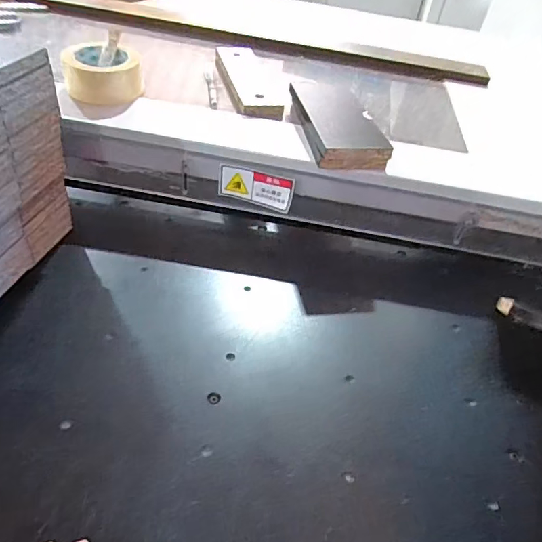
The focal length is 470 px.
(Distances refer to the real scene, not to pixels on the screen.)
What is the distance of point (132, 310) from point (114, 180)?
206mm

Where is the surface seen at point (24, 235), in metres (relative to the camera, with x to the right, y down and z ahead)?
(-0.277, -0.040, 0.528)

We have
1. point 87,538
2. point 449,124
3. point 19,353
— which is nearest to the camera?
point 87,538

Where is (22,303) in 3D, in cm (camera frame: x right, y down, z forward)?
(-27.9, 3.6, 52.6)

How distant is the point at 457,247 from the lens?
641mm

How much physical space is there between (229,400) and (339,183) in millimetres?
309

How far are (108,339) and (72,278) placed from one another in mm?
103

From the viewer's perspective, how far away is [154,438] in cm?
43.0

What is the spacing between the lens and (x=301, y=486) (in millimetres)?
409

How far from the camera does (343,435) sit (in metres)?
0.45

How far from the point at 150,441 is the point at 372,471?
0.672 ft

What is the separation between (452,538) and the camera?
1.287ft

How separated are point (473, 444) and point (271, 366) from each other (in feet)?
0.70

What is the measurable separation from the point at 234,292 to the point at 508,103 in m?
0.62

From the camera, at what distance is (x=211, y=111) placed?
0.68 meters

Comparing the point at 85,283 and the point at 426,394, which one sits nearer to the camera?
the point at 426,394

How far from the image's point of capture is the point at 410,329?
56.0 cm

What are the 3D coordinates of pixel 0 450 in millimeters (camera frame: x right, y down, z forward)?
(-233, 155, 404)

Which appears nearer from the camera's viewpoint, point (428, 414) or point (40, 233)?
point (428, 414)

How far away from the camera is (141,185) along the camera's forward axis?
2.121 ft

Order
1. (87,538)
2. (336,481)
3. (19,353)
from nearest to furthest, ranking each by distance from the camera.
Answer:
(87,538), (336,481), (19,353)

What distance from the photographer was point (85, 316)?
1.728ft

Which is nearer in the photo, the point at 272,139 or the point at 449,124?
the point at 272,139
